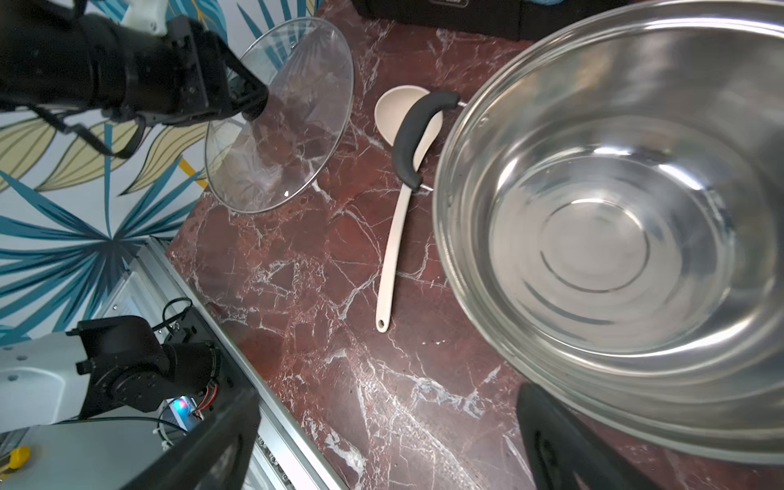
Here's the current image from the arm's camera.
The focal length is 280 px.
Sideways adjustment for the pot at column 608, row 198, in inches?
8.6 inches right.
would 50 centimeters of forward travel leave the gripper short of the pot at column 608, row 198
No.
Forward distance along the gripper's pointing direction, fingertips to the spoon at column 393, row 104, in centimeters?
31.1 centimeters.
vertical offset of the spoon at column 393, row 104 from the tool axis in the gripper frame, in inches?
3.0 inches up.
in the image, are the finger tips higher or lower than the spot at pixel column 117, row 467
Higher.
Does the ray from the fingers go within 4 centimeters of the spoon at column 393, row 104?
No.
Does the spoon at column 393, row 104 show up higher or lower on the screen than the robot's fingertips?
Higher.
